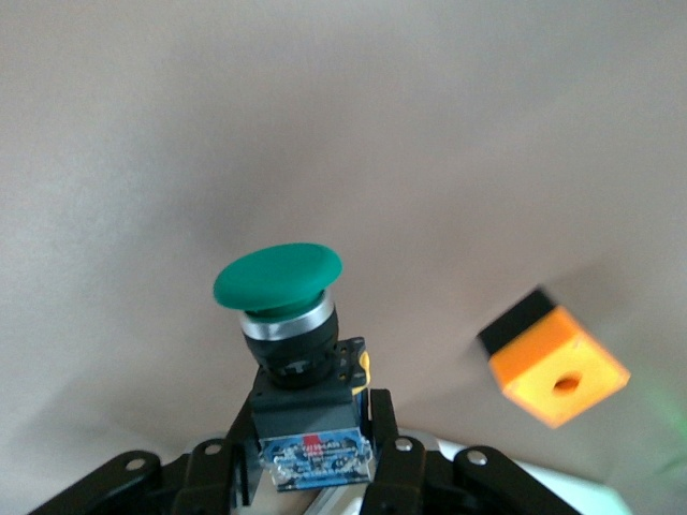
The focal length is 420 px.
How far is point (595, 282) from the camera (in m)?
0.361
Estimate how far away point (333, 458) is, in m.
0.135
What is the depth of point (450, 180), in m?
0.300
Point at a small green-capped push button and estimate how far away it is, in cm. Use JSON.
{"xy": [275, 281], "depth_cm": 12.4}
